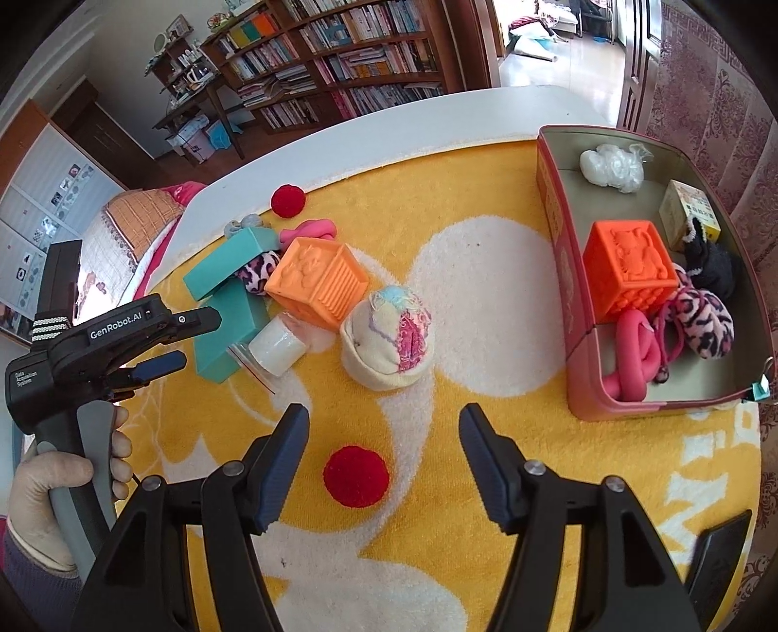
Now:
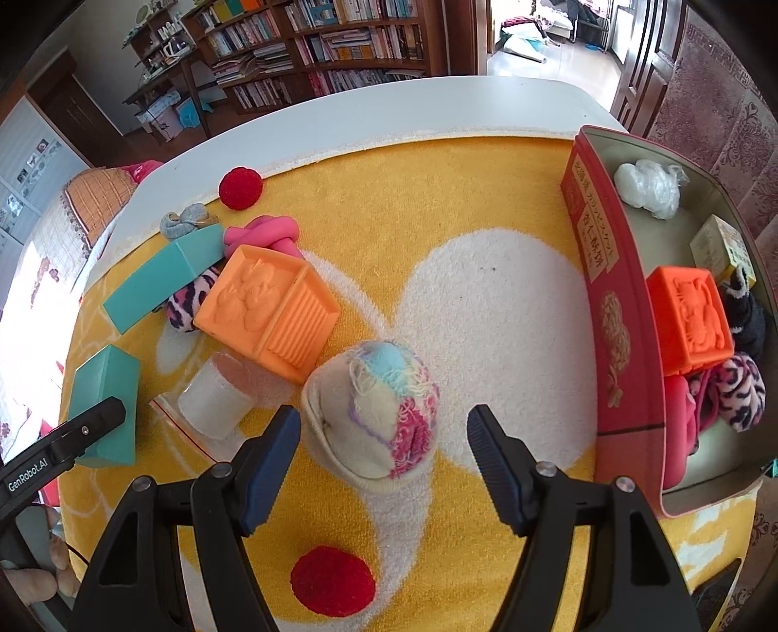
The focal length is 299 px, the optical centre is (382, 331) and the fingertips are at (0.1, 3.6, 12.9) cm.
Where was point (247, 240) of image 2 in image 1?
[299, 235]
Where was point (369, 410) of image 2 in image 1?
[381, 320]
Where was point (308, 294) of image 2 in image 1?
[345, 265]
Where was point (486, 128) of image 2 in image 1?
[476, 139]
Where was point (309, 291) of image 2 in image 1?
[345, 263]
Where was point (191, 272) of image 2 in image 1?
[259, 249]
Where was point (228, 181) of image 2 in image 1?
[278, 195]
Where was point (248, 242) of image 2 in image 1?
[301, 236]
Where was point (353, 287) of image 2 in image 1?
[377, 265]
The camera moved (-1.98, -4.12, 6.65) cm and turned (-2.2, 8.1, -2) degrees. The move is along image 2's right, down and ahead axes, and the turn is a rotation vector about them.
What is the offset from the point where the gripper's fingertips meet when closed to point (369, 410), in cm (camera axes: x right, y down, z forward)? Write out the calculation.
Match in image 1: (381, 320)
Lens distortion: small
Corrected for the turn = (381, 320) rotated by (2.2, -8.1, 2) degrees = (339, 308)
Shift in y = 308 - 410 = -102 px
Pixels from centre = 308 - 331 = -23 px
Depth = (focal length · move down - pixels from centre · move ahead) / shift = (299 · (-4.12) - (-23) · 6.65) / (-102) = (-1231.88 - (-152.95)) / (-102) = -1078.93 / (-102) = 10.6 cm
Right of the camera = (x - centre x) · depth / focal length = (369 - 382) · 10.6 / 299 = -0.5 cm
Down from the camera = (y - centre y) · depth / focal length = (410 - 331) · 10.6 / 299 = 2.8 cm
From the fingertips = (right, down, depth) - fingertips = (-0.5, 2.8, 10.6) - (0.1, 3.6, 12.9) = (-0.6, -0.8, -2.3) cm
Is that point where the fingertips would close? maybe
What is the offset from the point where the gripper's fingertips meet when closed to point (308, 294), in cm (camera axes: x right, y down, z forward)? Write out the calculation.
Match in image 1: (345, 265)
Lens distortion: small
Corrected for the turn = (345, 265) rotated by (2.2, -8.1, 2) degrees = (303, 249)
Shift in y = 249 - 294 = -45 px
Pixels from centre = 249 - 331 = -82 px
Depth = (focal length · move down - pixels from centre · move ahead) / shift = (299 · (-4.12) - (-82) · 6.65) / (-45) = (-1231.88 - (-545.3)) / (-45) = -686.58 / (-45) = 15.3 cm
Right of the camera = (x - centre x) · depth / focal length = (308 - 382) · 15.3 / 299 = -3.8 cm
Down from the camera = (y - centre y) · depth / focal length = (294 - 331) · 15.3 / 299 = -1.9 cm
From the fingertips = (right, down, depth) - fingertips = (-3.8, -1.9, 15.3) - (0.1, 3.6, 12.9) = (-3.9, -5.5, 2.4) cm
Is that point where the fingertips would close? no
